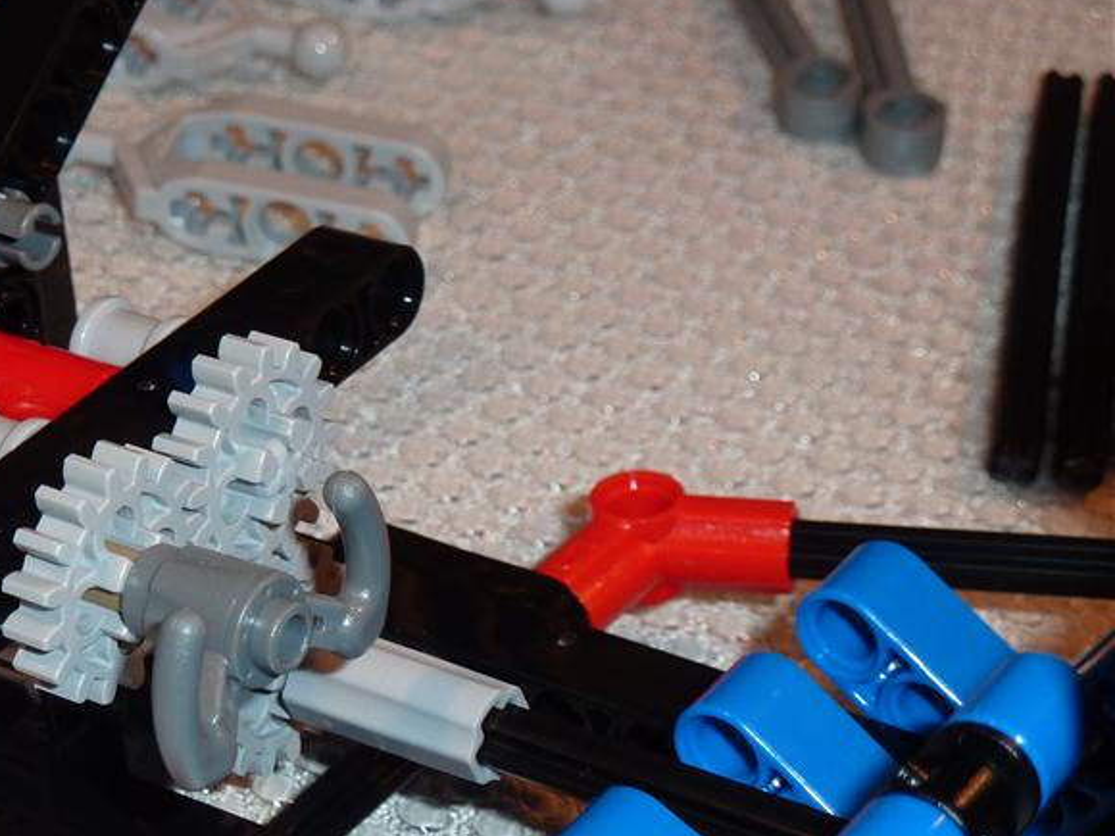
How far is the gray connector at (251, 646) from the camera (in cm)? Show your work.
Opposite edges: (126, 627), (385, 521)
True span ≈ 1.9 cm
Span in the image = √((385 - 126)² + (627 - 521)²) = 280 px
Focal length ≈ 3580 px
Depth = focal length × true span / span in the image = 3580 × 1.9 / 280 = 24.3 cm
